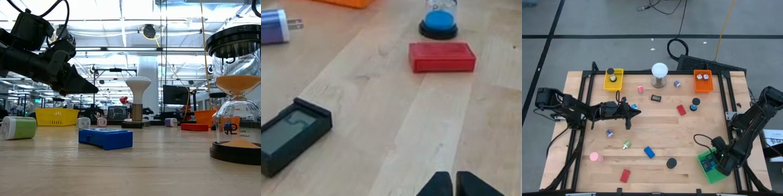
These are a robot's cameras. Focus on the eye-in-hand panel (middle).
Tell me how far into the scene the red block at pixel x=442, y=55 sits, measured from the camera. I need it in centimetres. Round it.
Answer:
34
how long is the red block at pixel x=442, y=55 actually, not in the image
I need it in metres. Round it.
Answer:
0.06
